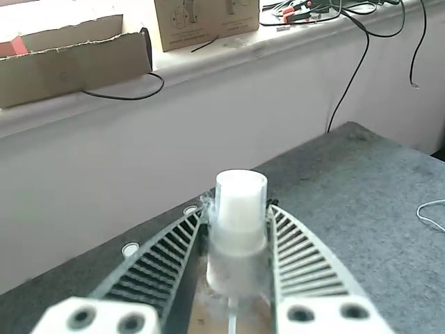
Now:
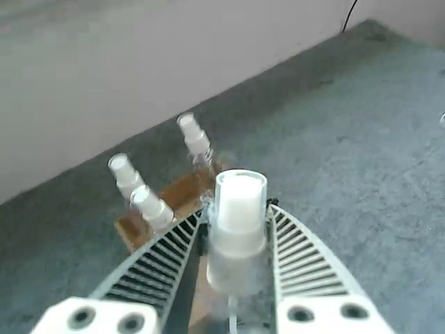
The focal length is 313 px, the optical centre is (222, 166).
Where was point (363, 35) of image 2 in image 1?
[345, 136]
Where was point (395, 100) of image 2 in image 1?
[376, 194]
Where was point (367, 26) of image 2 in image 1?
[349, 128]
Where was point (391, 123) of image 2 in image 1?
[373, 215]
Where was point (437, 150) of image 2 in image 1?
[416, 241]
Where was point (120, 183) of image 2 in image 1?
hidden
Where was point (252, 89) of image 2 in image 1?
hidden
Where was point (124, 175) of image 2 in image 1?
hidden
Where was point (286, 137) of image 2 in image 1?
hidden
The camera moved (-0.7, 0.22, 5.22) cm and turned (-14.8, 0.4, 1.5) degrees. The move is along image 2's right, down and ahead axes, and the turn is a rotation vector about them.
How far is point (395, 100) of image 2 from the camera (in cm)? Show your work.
In image 1: (376, 194)
Lens distortion: small
Corrected for the turn = (376, 194) rotated by (14.8, -0.4, -1.5) degrees = (375, 109)
Parallax in x = 375 − 395 = -20 px
Pixels from centre = 375 − 222 = 153 px
Depth = (focal length × move right − pixels from centre × move ahead) / parallax = (313 × (-0.7) − 153 × 5.22) / (-20) = (-219.1 − 798.66) / (-20) = -1017.76 / (-20) = 50.9 cm
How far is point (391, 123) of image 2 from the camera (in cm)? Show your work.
In image 1: (373, 215)
Lens distortion: small
Corrected for the turn = (373, 215) rotated by (14.8, -0.4, -1.5) degrees = (370, 130)
Parallax in x = 370 − 391 = -21 px
Pixels from centre = 370 − 222 = 148 px
Depth = (focal length × move right − pixels from centre × move ahead) / parallax = (313 × (-0.7) − 148 × 5.22) / (-21) = (-219.1 − 772.56) / (-21) = -991.66 / (-21) = 47.2 cm
